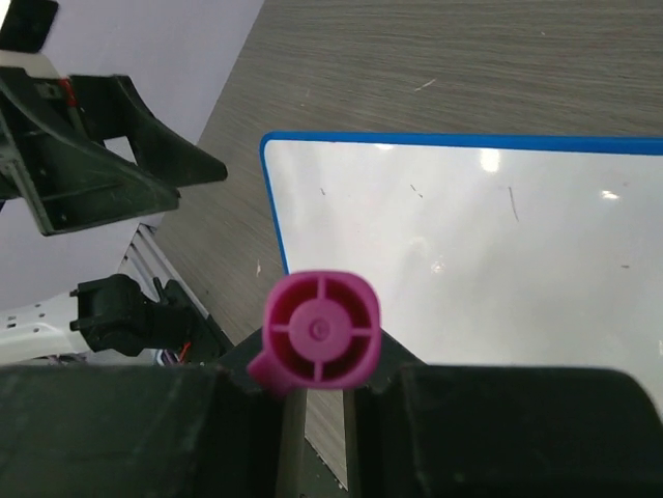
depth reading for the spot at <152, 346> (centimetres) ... 52.7
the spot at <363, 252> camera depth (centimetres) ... 29.1
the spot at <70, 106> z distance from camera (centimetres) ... 30.1
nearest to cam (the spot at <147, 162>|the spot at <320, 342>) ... spot at <320, 342>
